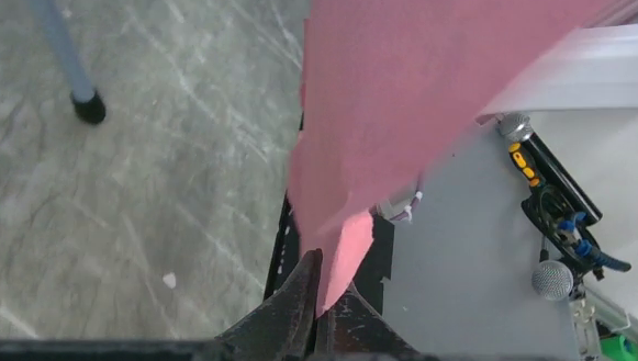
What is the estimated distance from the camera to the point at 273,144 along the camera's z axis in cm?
44.8

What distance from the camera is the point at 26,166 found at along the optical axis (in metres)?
0.30

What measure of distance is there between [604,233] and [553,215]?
0.86 m

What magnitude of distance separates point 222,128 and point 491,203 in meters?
0.42

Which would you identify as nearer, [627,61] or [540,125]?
[627,61]

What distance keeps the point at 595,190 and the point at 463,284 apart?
35.56 inches

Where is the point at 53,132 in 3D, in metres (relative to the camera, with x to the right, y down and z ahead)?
(-0.176, -0.032, 0.324)

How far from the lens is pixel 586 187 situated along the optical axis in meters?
1.21

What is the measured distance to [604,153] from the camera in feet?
3.64

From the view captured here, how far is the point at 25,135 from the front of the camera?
1.024 feet

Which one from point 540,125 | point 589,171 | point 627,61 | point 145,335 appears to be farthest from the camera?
point 589,171

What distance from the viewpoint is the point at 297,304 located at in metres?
0.10

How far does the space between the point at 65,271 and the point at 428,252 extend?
0.36 metres

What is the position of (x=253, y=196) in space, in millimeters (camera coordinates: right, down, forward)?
(-55, 14, 404)

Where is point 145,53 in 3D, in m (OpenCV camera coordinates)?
(-0.142, -0.104, 0.403)

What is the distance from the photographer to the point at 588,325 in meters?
0.70

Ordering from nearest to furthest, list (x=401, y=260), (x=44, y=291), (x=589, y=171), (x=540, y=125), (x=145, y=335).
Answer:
(x=44, y=291), (x=145, y=335), (x=401, y=260), (x=540, y=125), (x=589, y=171)

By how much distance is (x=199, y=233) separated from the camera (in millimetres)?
357

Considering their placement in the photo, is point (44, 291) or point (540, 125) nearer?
point (44, 291)

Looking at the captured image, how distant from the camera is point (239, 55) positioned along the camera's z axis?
473mm

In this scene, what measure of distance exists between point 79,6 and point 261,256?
0.24 m

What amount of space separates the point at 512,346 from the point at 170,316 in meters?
0.41

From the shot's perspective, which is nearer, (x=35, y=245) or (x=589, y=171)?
(x=35, y=245)
